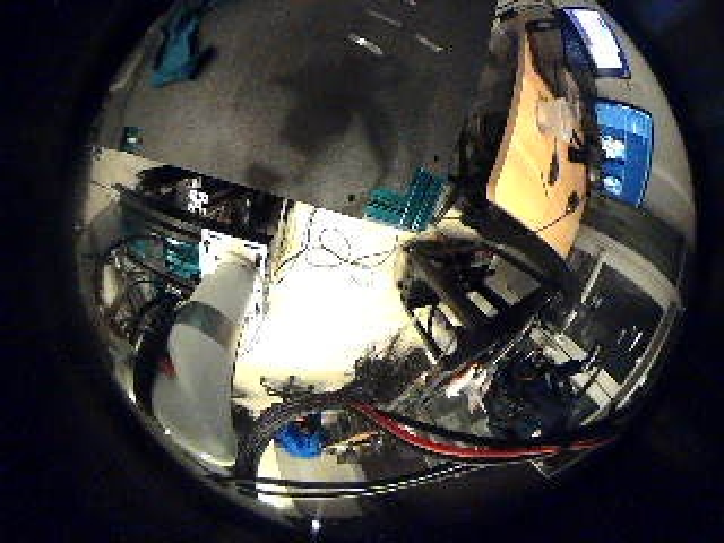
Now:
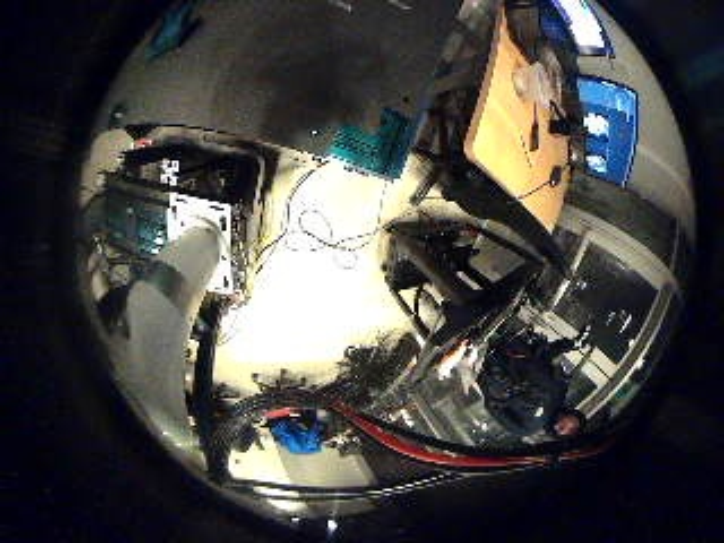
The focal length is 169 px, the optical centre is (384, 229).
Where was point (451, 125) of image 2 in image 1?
[471, 145]
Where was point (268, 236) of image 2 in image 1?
[288, 251]
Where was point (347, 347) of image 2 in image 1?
[357, 358]
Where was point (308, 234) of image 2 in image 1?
[327, 250]
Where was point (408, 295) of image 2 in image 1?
[422, 313]
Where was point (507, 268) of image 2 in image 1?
[523, 288]
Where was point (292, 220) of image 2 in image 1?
[313, 238]
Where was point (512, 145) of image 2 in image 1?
[532, 183]
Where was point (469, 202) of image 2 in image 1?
[487, 230]
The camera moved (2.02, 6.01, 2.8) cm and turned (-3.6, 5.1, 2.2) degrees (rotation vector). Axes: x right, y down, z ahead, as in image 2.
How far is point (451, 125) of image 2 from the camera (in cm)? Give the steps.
Match in image 1: (471, 145)
Lens distortion: too large to triangulate
Depth: about 107.6 cm
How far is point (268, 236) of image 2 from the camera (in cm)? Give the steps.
Match in image 1: (288, 251)
Lens distortion: too large to triangulate
Depth: about 90.8 cm
